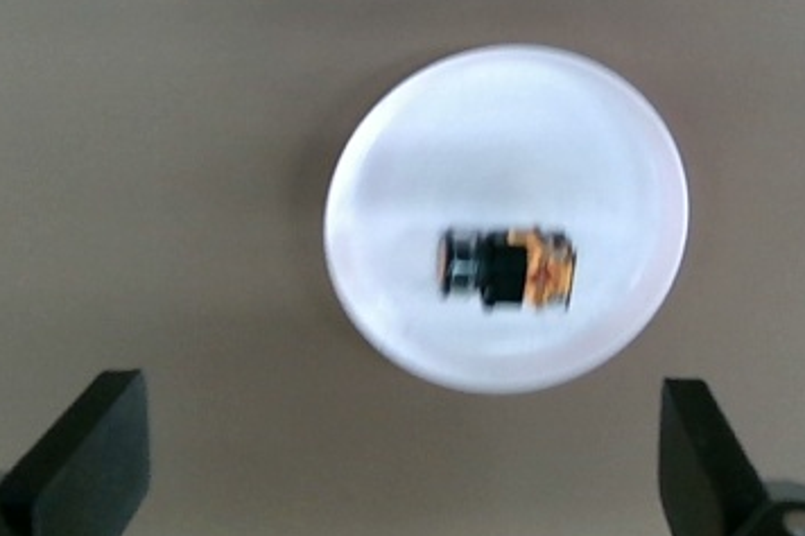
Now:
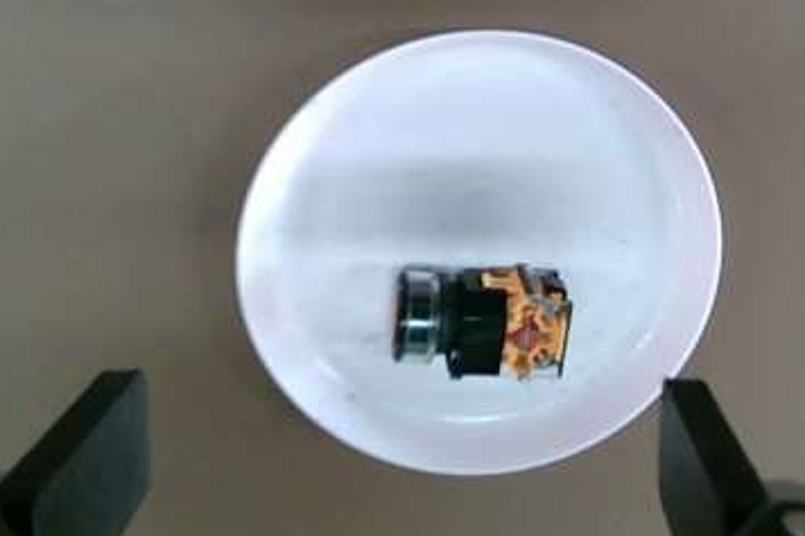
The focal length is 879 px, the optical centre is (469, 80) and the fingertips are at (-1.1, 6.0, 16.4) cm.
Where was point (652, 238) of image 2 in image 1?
[636, 208]
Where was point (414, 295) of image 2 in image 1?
[457, 249]
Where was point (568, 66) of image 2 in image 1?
[572, 74]
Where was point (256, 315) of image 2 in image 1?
[338, 267]
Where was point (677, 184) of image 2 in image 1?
[655, 167]
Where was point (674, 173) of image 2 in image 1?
[653, 158]
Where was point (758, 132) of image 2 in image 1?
[717, 125]
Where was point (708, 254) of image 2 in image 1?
[679, 220]
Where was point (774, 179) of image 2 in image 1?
[730, 162]
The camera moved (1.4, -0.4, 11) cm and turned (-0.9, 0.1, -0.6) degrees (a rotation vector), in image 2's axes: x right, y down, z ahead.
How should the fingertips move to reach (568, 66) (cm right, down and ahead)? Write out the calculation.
In image 1: (572, 74)
Lens distortion: small
Corrected for the turn = (572, 74) rotated by (0.9, -0.1, 0.6) degrees = (571, 61)
Shift in y = 61 - 66 = -5 px, too small to triangulate
Depth by eye ~ 32.7 cm
Right of the camera = (x - centre x) * depth / focal length = (568 - 469) * 32.7 / 879 = 3.7 cm
Down from the camera = (y - centre y) * depth / focal length = (66 - 80) * 32.7 / 879 = -0.5 cm
From the fingertips = (right, down, depth) - fingertips = (3.7, -0.5, 32.7) - (-1.1, 6.0, 16.4) = (4.8, -6.5, 16.3) cm
Would closing now pinch that exact spot? no
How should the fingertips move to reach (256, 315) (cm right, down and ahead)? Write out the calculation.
In image 1: (338, 267)
Lens distortion: small
Corrected for the turn = (338, 267) rotated by (0.9, -0.1, 0.6) degrees = (335, 251)
Shift in x = 335 - 256 = 79 px
Pixels from centre = 335 - 469 = -134 px
Depth = (focal length * move right - pixels from centre * move ahead) / shift = (879 * 1.4 - (-134) * 11) / 79 = (1230.6 - (-1474)) / 79 = 2704.6 / 79 = 34.2 cm
Right of the camera = (x - centre x) * depth / focal length = (256 - 469) * 34.2 / 879 = -8.3 cm
Down from the camera = (y - centre y) * depth / focal length = (315 - 80) * 34.2 / 879 = 9.1 cm
From the fingertips = (right, down, depth) - fingertips = (-8.3, 9.1, 34.2) - (-1.1, 6.0, 16.4) = (-7.2, 3.1, 17.8) cm
Would closing now pinch that exact spot? no
